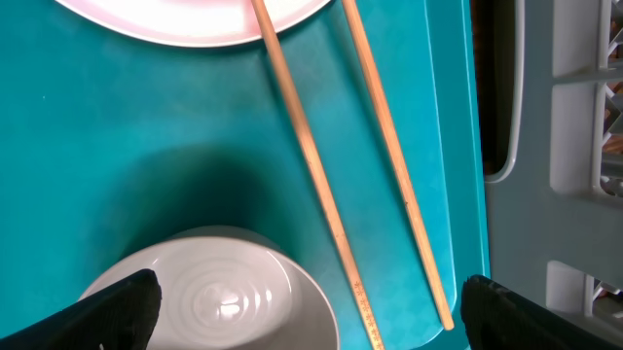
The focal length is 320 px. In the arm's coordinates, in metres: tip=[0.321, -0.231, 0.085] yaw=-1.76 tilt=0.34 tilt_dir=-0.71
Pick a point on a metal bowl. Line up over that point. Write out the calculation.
Metal bowl: pixel (219, 291)
Spot straight below the gripper: (284, 209)
Gap right in the image ≈ -0.037 m
Gap up in the image ≈ -0.043 m
Image right, in the arm's axes = (cos(yaw), sin(yaw)) = (cos(-1.76), sin(-1.76)) = (-0.188, -0.982)
Image up, in the arm's axes = (-sin(yaw), cos(yaw)) = (0.982, -0.188)
Move = gap right × image right + gap up × image up = -0.037 × (-0.188, -0.982) + (-0.043) × (0.982, -0.188) = (-0.035, 0.044) m
Target = tip + move = (0.321, -0.231) + (-0.035, 0.044) = (0.286, -0.187) m
Length of the move = √((-0.035)² + 0.044²) = 0.056 m
Lined up to begin with (within 0.02 m)? 0.056 ≥ 0.02, so no
